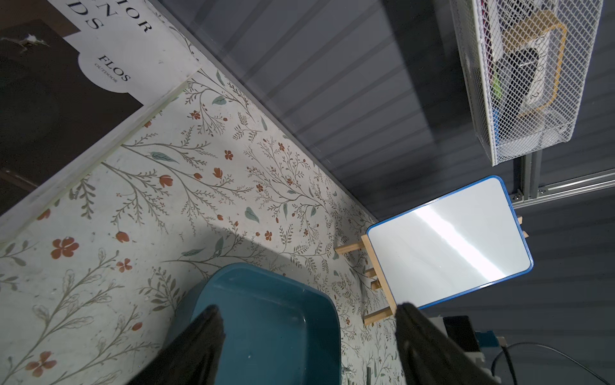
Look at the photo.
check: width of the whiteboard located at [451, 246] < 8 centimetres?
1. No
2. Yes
1.
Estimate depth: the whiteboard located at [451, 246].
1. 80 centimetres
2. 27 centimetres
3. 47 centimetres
3.
